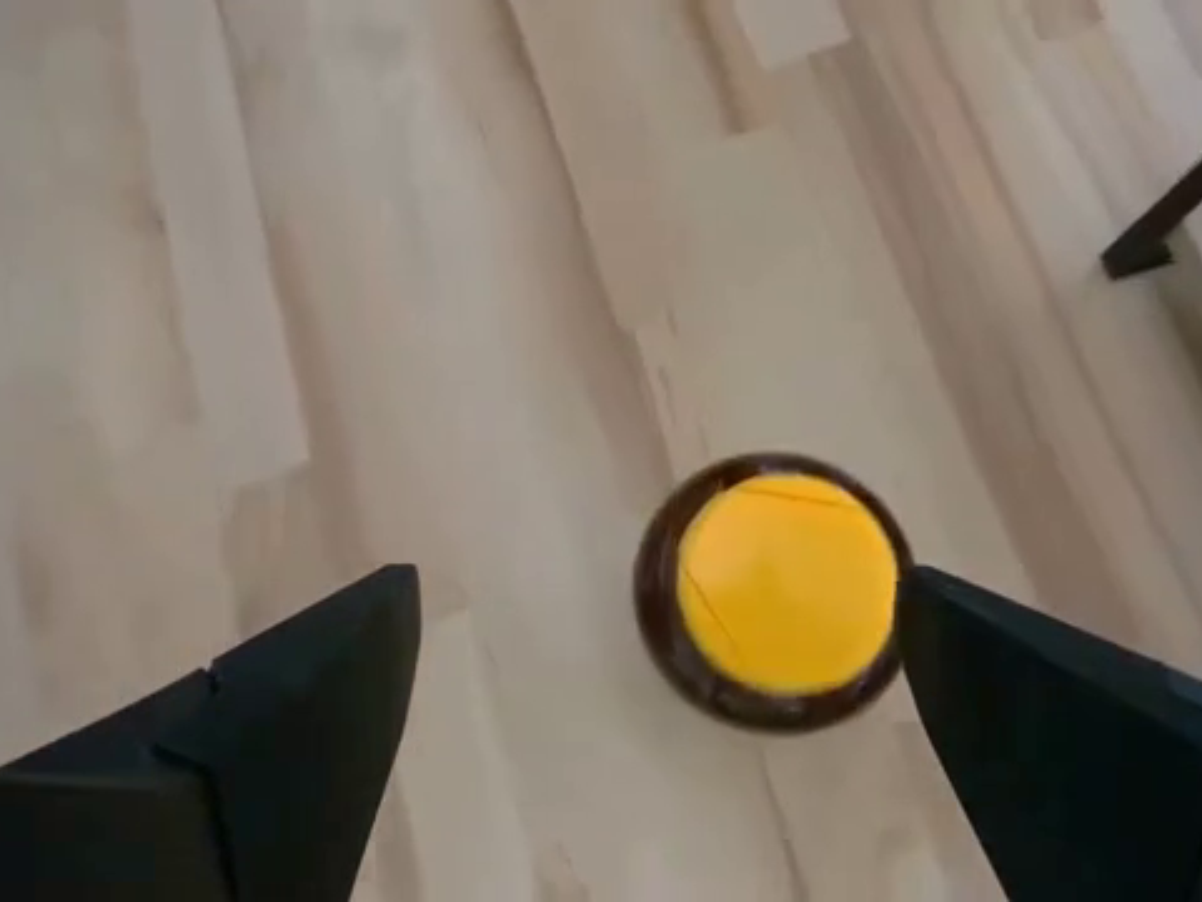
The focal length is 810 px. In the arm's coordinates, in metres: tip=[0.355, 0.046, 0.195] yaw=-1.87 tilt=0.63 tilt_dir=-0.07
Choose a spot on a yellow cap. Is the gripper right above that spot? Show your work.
Yellow cap: pixel (787, 554)
Where the gripper would land: (689, 623)
Error right in the image: about 0.021 m
Error up in the image: about 0.014 m
Image right, in the arm's axes = (cos(yaw), sin(yaw)) = (cos(-1.87), sin(-1.87)) = (-0.295, -0.956)
Image up, in the arm's axes = (-sin(yaw), cos(yaw)) = (0.956, -0.295)
Move = error right * image right + error up * image up = 0.021 * (-0.295, -0.956) + 0.014 * (0.956, -0.295) = (0.007, -0.024) m
Target = tip + move = (0.355, 0.046) + (0.007, -0.024) = (0.362, 0.022) m
Length of the move = sqrt(0.007^2 + (-0.024)^2) = 0.025 m
Lined up (within 0.02 m)? 0.025 >= 0.02, so no
